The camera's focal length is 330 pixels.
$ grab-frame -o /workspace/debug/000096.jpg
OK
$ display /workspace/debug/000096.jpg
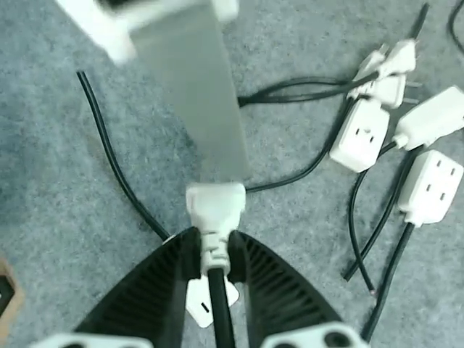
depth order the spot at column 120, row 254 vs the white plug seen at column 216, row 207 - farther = spot at column 120, row 254
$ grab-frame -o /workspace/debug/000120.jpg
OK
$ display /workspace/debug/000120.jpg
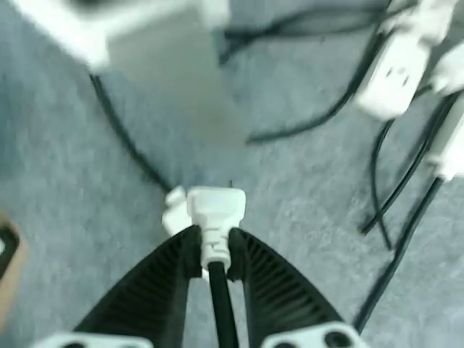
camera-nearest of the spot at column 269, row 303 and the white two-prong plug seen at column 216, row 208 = spot at column 269, row 303
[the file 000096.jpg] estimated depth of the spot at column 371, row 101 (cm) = 25.1
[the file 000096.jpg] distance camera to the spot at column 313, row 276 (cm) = 22.5
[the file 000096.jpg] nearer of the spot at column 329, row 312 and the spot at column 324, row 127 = spot at column 329, row 312
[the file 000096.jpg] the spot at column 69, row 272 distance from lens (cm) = 20.3
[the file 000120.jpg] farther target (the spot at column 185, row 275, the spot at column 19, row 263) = spot at column 19, row 263
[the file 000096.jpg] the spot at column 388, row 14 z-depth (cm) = 29.6
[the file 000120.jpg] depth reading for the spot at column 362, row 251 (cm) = 21.3
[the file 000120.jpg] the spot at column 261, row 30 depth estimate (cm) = 21.5
